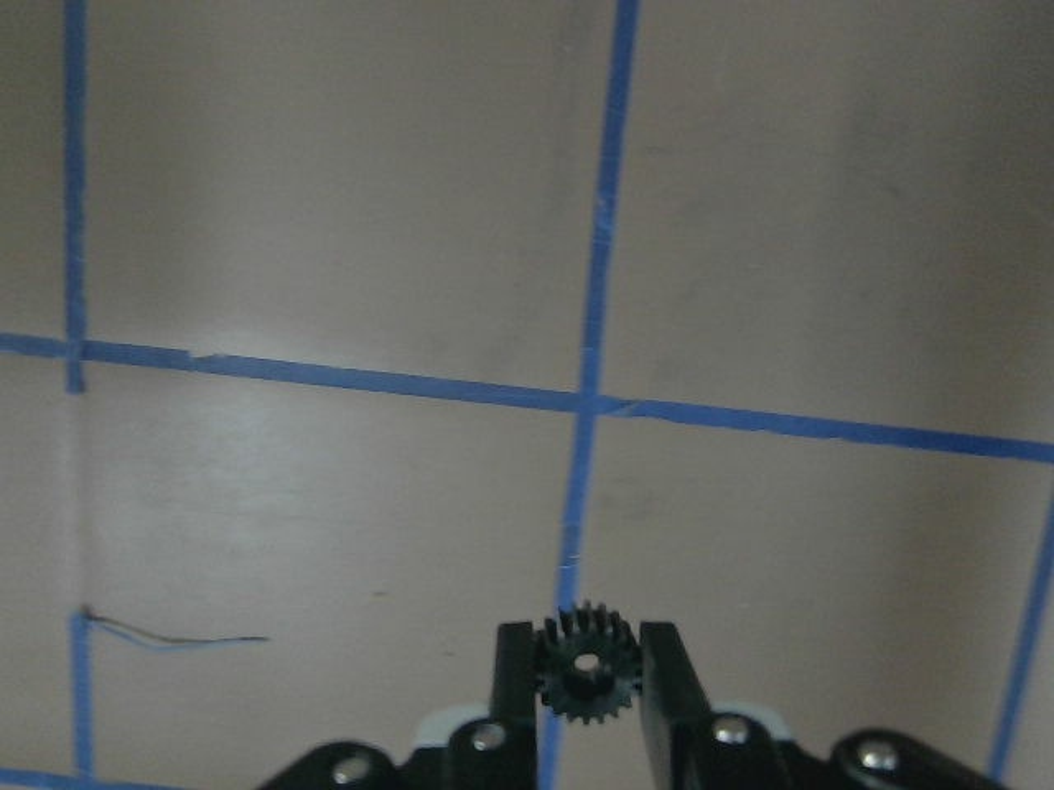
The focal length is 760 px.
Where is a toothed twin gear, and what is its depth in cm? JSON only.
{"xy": [587, 659], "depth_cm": 15.0}
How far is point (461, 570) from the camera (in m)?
0.387
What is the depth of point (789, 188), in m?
0.350
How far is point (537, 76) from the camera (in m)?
0.341
